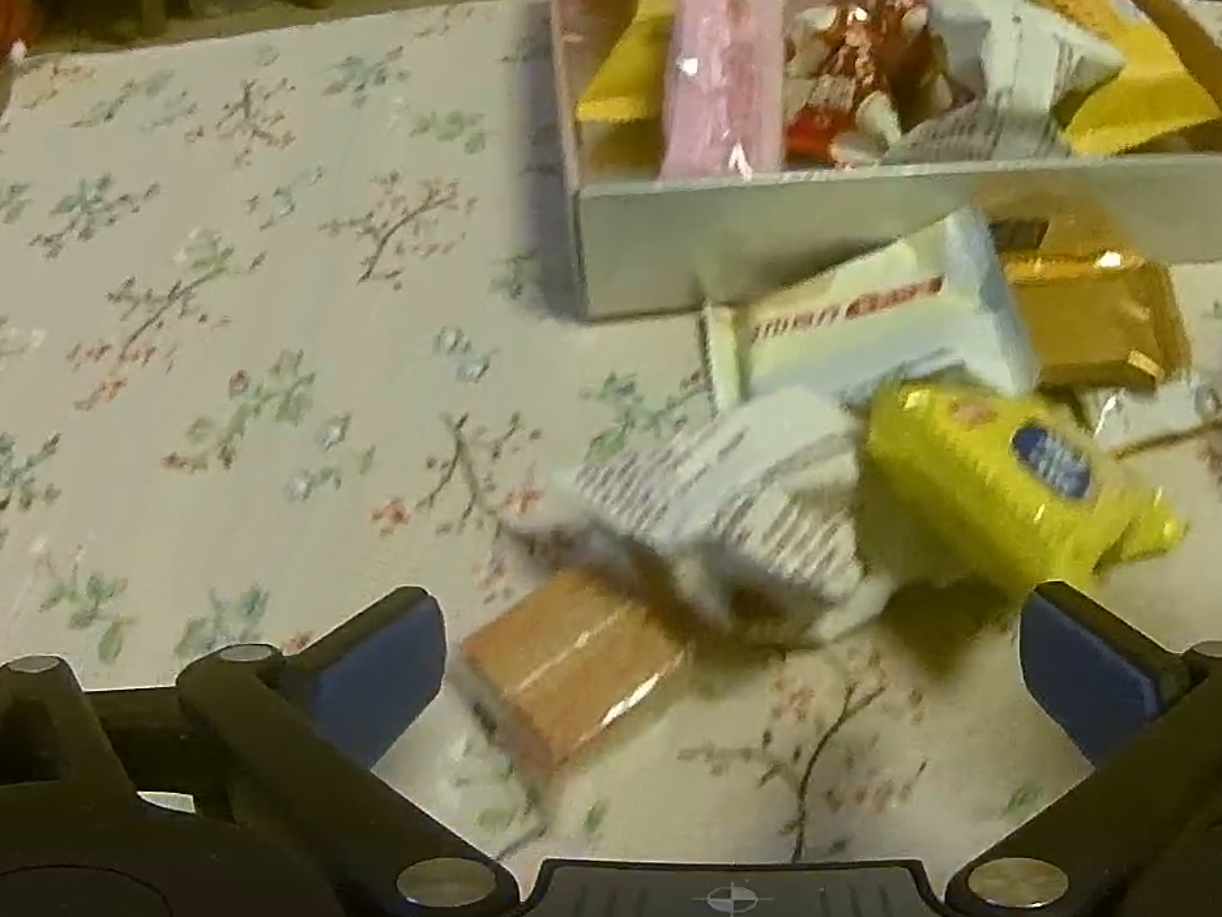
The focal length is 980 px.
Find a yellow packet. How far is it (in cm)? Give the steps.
Location: (1009, 481)
Edge pixels: (899, 385), (1101, 565)
Apparent size = √((1101 - 899)² + (565 - 385)²) = 271 px
Actual size ≈ 5.7 cm
Distance = focal length · actual size / apparent size = 980 · 5.7 / 271 = 20.6 cm
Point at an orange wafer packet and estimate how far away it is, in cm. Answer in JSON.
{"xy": [565, 677], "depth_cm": 19.4}
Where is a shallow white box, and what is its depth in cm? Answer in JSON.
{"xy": [778, 238], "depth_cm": 27.4}
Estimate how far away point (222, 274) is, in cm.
29.6
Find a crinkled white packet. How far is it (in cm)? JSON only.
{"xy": [722, 507], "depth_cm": 19.4}
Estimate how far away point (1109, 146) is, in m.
0.323
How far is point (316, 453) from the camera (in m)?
0.252
